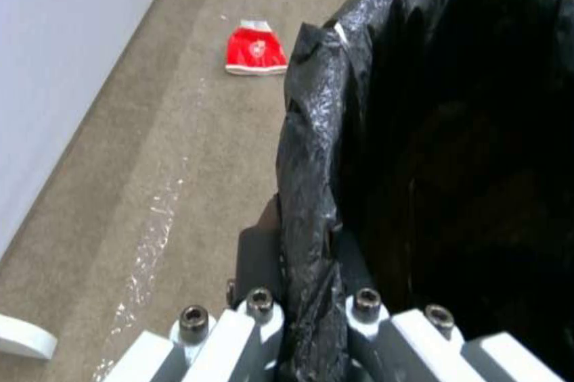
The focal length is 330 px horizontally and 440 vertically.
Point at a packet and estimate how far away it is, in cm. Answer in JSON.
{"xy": [255, 50], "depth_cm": 87.2}
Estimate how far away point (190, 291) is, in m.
0.579
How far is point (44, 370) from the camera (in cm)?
49.6
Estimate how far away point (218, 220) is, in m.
0.656
